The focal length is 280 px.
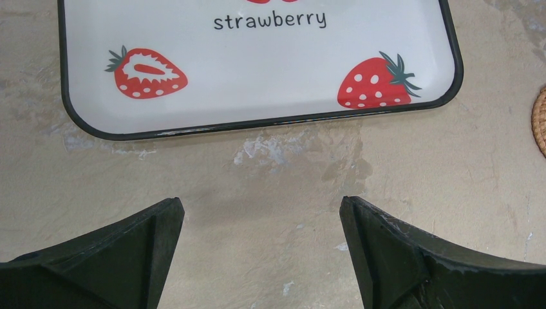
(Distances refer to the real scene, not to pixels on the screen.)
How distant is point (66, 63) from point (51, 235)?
13.7 cm

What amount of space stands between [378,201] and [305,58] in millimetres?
150

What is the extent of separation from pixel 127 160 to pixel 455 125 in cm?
30.9

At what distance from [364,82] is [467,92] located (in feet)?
0.38

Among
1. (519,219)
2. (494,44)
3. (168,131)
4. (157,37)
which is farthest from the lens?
(494,44)

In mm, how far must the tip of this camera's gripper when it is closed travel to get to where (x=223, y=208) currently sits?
96

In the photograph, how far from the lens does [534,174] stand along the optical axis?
0.28 m

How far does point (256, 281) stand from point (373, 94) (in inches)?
7.83

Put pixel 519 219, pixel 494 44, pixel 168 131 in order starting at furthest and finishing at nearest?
1. pixel 494 44
2. pixel 519 219
3. pixel 168 131

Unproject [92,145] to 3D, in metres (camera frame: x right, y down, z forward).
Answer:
(-0.153, -0.010, 0.227)

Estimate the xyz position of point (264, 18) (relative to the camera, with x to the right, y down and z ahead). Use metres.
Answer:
(-0.012, -0.131, 0.261)

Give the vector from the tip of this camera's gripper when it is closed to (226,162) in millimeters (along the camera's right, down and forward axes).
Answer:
(-36, -20, 92)

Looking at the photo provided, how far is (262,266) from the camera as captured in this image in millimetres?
232

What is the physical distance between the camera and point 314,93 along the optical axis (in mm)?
256

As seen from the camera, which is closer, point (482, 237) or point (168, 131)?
point (168, 131)

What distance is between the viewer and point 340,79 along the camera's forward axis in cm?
26.1

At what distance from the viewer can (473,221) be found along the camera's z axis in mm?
262

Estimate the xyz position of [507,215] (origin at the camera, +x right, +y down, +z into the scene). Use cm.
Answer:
(22.6, 5.7, 26.8)

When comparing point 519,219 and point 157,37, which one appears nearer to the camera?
point 157,37

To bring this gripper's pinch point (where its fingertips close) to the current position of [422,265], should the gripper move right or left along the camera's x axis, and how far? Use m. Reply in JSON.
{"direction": "right", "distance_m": 0.046}

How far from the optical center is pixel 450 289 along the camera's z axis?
0.199 feet

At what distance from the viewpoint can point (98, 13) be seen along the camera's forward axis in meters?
0.24

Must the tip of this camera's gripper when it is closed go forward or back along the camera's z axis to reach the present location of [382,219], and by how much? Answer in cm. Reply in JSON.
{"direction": "back", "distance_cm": 4.2}

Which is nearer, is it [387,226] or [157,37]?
[387,226]

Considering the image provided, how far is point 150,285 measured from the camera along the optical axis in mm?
112

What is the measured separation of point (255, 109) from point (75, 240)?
0.18 meters

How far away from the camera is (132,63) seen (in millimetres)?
238
